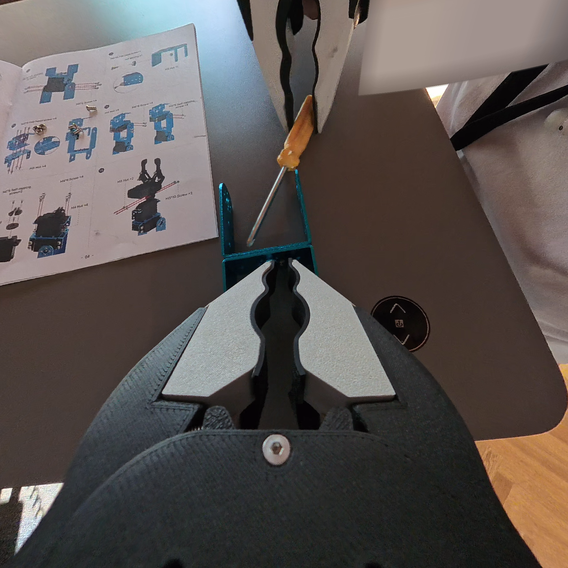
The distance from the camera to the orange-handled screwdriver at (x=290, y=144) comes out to 180 mm.
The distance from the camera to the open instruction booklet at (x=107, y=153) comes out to 220 mm.
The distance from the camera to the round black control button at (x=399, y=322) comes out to 147 mm.
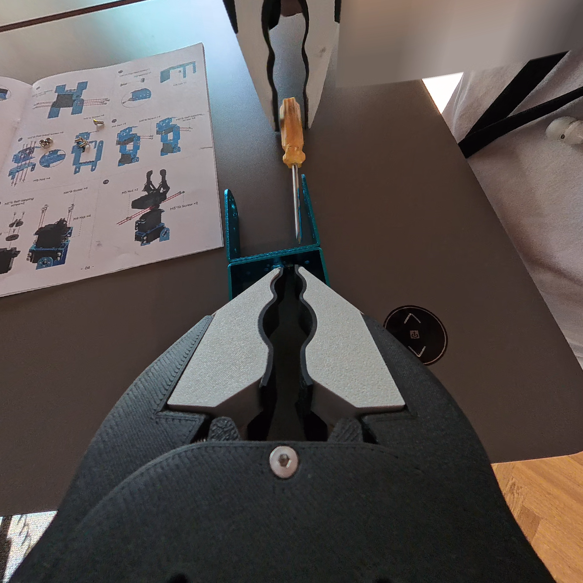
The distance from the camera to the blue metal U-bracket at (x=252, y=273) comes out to 154 mm.
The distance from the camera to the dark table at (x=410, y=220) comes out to 170 mm.
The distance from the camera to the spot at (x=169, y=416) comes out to 62 mm.
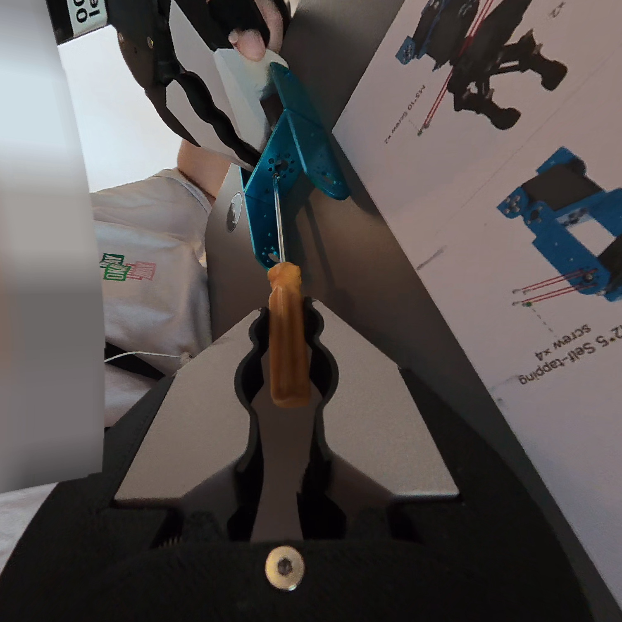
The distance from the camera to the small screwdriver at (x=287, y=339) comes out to 136 mm.
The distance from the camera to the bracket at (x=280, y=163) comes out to 204 mm.
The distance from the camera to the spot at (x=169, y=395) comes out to 83 mm.
